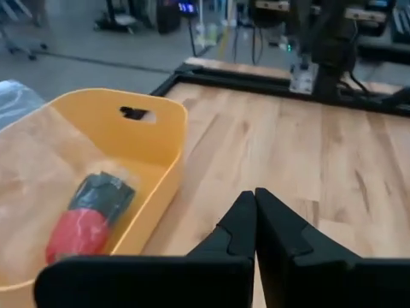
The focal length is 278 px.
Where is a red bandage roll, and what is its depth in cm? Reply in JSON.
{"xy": [75, 235], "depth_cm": 29.5}
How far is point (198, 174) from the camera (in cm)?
46.1
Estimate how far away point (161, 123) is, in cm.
40.5
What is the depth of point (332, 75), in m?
0.626
